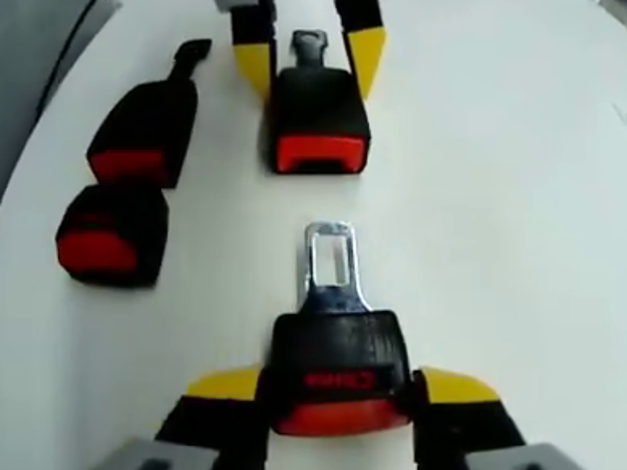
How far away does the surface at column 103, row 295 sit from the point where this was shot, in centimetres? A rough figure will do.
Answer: 14
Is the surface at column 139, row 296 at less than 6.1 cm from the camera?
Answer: no
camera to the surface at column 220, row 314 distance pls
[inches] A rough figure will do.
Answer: 6
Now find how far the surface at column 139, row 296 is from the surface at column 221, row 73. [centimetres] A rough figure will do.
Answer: 17
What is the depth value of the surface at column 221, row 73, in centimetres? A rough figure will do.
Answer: 22
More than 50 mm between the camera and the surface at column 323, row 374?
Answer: yes
